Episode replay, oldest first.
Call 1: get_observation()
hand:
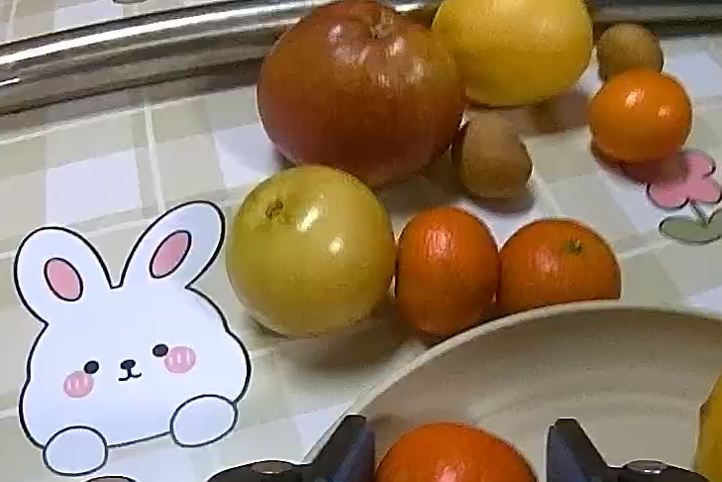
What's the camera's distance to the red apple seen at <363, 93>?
220 millimeters
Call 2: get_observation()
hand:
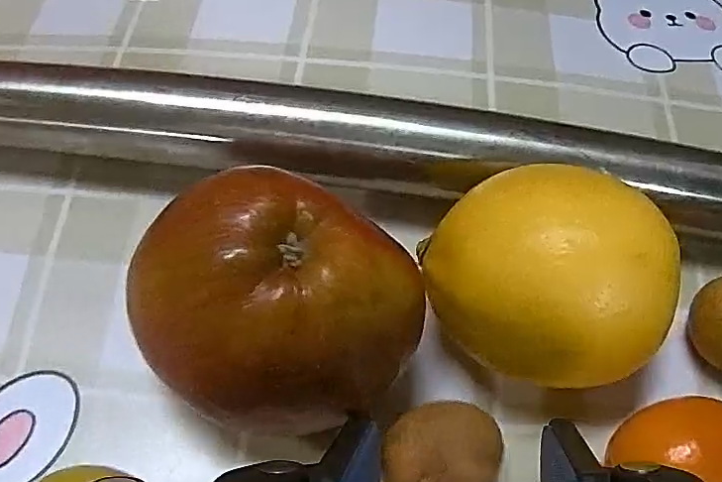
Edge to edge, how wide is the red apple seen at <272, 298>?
63 millimeters
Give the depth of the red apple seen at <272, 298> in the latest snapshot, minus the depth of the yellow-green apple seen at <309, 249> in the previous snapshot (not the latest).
-46 millimeters
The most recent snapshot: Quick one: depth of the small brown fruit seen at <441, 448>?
161 millimeters
